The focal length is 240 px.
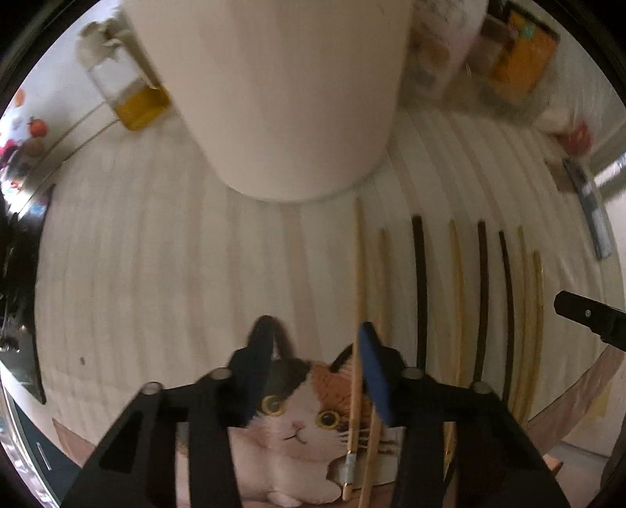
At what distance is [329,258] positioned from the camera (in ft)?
0.509

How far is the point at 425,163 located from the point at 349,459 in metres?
0.230

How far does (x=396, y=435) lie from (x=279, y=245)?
0.154m

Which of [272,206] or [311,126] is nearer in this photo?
[311,126]

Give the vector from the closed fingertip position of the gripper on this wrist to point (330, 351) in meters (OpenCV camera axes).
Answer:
(0.010, 0.019, 0.012)

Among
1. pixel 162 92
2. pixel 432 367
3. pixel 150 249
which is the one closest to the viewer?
pixel 432 367

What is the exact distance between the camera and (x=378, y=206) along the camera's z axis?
162mm

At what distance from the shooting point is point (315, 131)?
10.0 centimetres

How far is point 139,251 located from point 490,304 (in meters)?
0.283

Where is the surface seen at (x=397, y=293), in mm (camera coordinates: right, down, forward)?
(54, 18, 148)

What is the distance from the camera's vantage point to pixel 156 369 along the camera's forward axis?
0.466ft

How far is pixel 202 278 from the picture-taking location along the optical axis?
6.16 inches

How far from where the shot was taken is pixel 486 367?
0.425ft

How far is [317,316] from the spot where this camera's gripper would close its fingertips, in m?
0.017

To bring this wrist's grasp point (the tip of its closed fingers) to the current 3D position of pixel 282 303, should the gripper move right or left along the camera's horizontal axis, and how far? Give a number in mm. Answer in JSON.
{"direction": "left", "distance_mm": 20}

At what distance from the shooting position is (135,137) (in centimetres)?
19.9

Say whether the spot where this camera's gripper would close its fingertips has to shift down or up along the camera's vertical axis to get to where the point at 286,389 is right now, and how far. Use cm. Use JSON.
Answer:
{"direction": "down", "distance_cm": 4.4}

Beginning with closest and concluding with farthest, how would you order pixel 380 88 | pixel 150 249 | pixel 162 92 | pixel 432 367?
pixel 380 88 → pixel 432 367 → pixel 150 249 → pixel 162 92

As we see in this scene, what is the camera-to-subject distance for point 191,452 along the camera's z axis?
4.1 cm

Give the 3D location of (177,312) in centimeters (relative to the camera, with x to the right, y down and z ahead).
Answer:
(-9.9, 3.4, 15.2)

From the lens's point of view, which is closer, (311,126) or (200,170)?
(311,126)

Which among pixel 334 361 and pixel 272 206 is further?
pixel 272 206

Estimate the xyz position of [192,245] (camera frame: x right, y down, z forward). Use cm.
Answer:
(-9.1, -1.4, 16.2)

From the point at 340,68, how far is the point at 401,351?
15.6 centimetres

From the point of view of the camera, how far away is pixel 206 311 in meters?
0.151

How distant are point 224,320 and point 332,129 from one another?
0.132m

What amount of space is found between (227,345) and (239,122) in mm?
132
